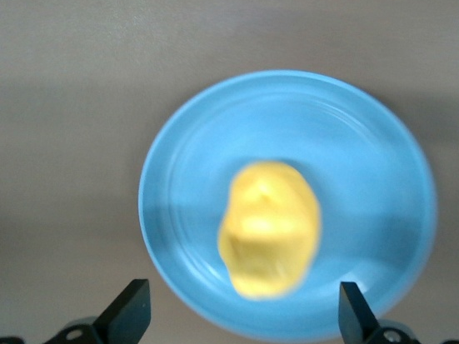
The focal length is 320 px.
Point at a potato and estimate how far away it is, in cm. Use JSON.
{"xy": [268, 228], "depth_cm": 18.8}
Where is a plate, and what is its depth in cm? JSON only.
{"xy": [375, 169], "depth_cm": 21.7}
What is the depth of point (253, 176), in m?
0.20
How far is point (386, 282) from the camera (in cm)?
23.4
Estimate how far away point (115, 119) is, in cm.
22.8
